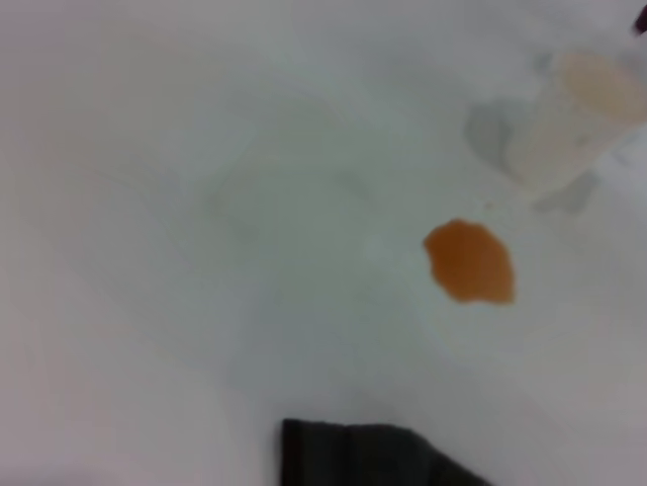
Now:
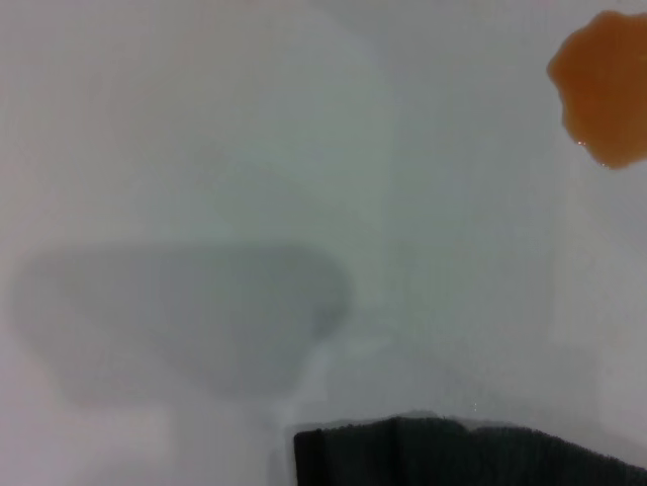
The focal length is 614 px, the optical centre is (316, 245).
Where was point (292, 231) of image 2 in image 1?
[264, 309]
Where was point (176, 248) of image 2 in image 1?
[189, 308]
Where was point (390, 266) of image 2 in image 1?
[324, 340]
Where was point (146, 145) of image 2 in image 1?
[177, 244]
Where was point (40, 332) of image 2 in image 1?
[93, 347]
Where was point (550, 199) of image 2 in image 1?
[422, 316]
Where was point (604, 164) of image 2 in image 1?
[453, 301]
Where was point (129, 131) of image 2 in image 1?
[168, 235]
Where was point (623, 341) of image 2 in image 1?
[462, 406]
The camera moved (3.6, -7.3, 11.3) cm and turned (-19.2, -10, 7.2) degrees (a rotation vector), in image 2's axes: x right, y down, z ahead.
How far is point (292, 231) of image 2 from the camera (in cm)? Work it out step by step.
Match in image 1: (264, 309)
Lens distortion: small
With the camera's turn undone = (264, 309) rotated by (19.2, 10, -7.2) degrees = (368, 100)
Shift in y = 100 - 231 = -131 px
Pixels from centre = 100 - 245 = -145 px
Depth = (focal length · move down - pixels from centre · move ahead) / shift = (614 · (-7.3) - (-145) · 11.3) / (-131) = (-4482.2 - (-1638.5)) / (-131) = -2843.7 / (-131) = 21.7 cm
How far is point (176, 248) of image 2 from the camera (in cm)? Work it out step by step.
Match in image 1: (189, 308)
Lens distortion: small
With the camera's turn undone = (189, 308) rotated by (19.2, 10, -7.2) degrees = (293, 109)
Shift in y = 109 - 248 = -139 px
Pixels from centre = 109 - 245 = -136 px
Depth = (focal length · move down - pixels from centre · move ahead) / shift = (614 · (-7.3) - (-136) · 11.3) / (-139) = (-4482.2 - (-1536.8)) / (-139) = -2945.4 / (-139) = 21.2 cm
